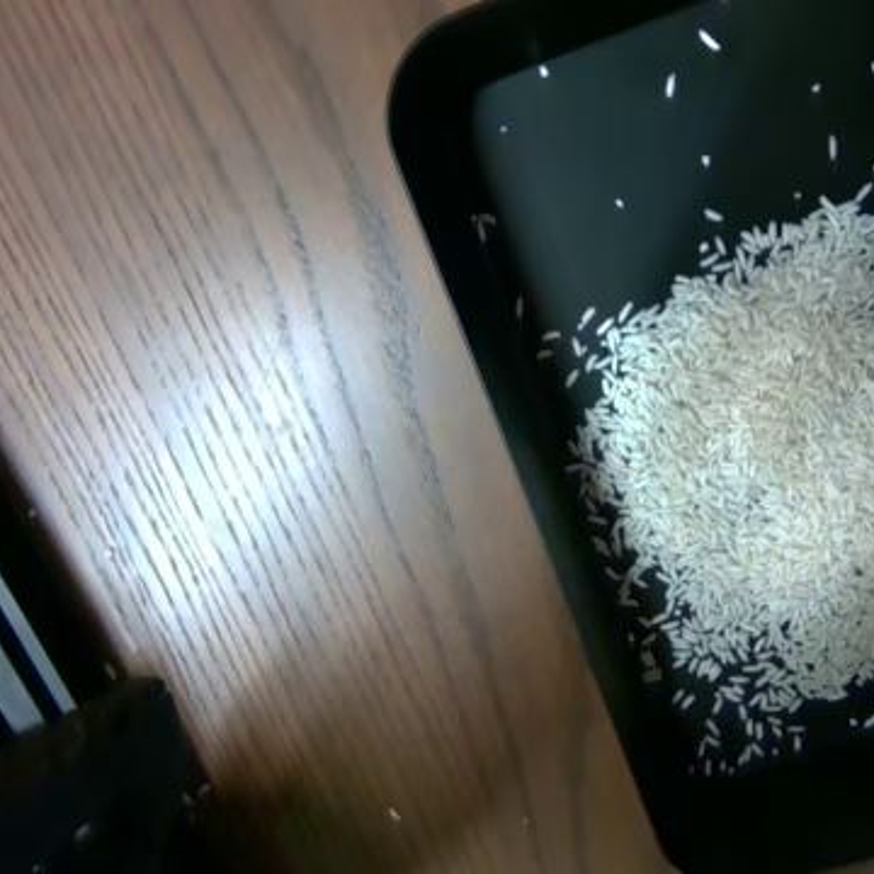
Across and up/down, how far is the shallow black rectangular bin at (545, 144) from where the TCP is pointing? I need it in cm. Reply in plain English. Needs 0.1 cm right and 4.8 cm up to point at the shallow black rectangular bin at (545, 144).
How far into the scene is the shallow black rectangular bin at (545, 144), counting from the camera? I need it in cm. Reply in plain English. 23.2 cm, roughly.
